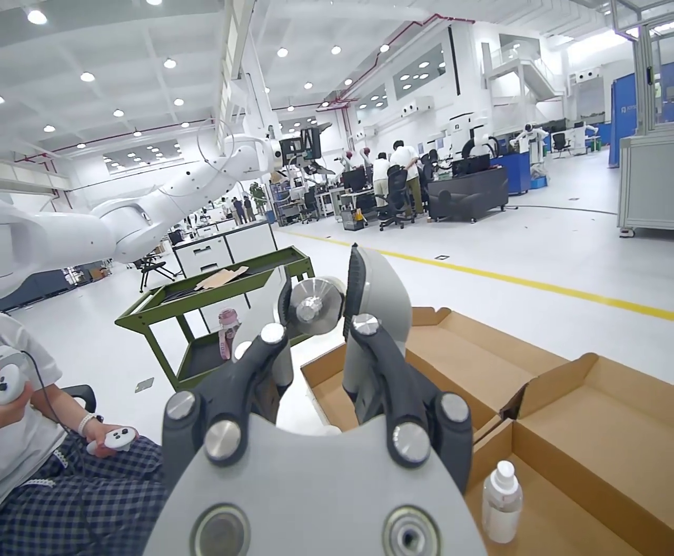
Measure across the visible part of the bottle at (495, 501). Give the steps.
Physical size ≈ 4.1 cm
Endpoints: (481, 501), (522, 503)
Size in the image = √((522 − 481)² + (503 − 501)²) = 41 px
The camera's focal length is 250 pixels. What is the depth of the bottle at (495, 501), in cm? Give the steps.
Depth = focal length × physical size / size in the image = 250 × 4.1 / 41 = 25.0 cm
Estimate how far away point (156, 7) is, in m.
2.97
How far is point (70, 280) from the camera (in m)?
5.21
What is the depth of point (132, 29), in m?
3.40
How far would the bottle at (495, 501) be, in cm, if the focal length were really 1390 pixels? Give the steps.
Depth = focal length × physical size / size in the image = 1390 × 4.1 / 41 = 139.0 cm
